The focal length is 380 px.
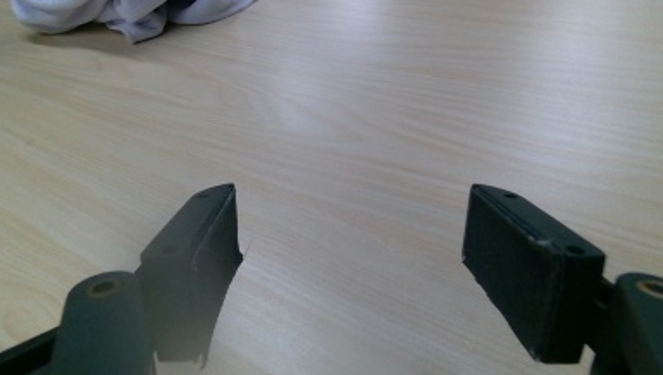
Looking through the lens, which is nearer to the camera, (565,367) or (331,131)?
(565,367)

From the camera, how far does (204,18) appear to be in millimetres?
344

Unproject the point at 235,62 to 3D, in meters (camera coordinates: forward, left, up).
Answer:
(0.294, 0.077, 0.099)

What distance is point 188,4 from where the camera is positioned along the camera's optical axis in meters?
0.34

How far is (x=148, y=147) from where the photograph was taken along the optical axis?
0.23 meters

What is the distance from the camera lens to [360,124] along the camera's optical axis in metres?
0.23

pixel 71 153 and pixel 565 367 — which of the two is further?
pixel 71 153

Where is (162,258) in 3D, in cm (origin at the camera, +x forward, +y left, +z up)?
(6.5, 3.0, -1.3)

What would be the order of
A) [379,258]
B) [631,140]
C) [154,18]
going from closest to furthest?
[379,258] < [631,140] < [154,18]

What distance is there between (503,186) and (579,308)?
0.427ft

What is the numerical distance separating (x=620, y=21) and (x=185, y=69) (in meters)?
0.34

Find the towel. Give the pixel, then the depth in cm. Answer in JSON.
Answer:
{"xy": [135, 0], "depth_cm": 31.1}

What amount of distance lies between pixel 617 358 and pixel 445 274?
9.7 centimetres

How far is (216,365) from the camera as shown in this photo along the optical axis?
0.14 meters

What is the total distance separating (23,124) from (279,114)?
0.616 feet

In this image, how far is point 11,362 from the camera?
54 mm

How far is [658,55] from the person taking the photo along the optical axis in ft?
0.84

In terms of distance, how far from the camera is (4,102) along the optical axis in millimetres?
281
